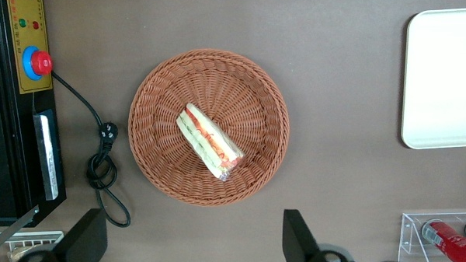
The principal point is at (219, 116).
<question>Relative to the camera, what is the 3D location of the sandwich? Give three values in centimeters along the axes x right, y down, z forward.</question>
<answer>(-1.7, 4.4, 51.3)</answer>
